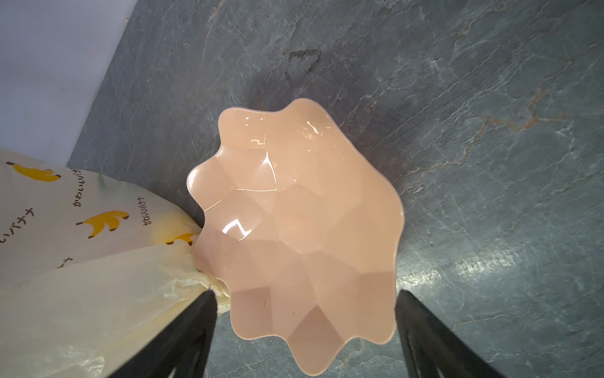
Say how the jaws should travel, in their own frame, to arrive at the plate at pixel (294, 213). Shift 1.0cm to the left, 6.3cm down and 15.9cm forward.
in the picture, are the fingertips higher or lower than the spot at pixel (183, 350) The fingertips are higher in the picture.
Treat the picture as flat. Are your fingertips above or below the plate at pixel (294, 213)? In the picture, the fingertips are below the plate at pixel (294, 213).
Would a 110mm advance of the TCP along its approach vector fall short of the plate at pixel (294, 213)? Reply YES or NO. YES
